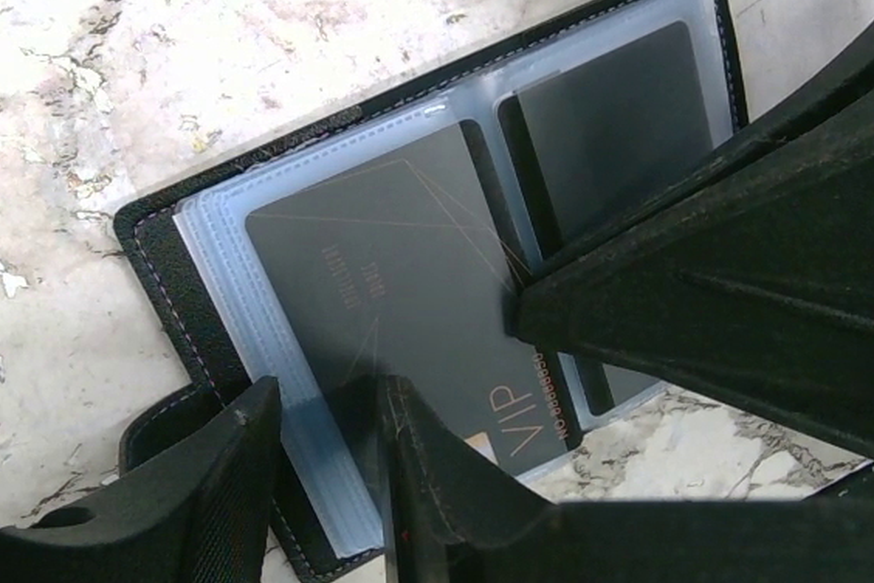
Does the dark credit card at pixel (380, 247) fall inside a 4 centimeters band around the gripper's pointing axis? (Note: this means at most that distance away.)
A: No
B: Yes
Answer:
B
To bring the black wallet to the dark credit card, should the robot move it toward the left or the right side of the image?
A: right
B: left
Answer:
A
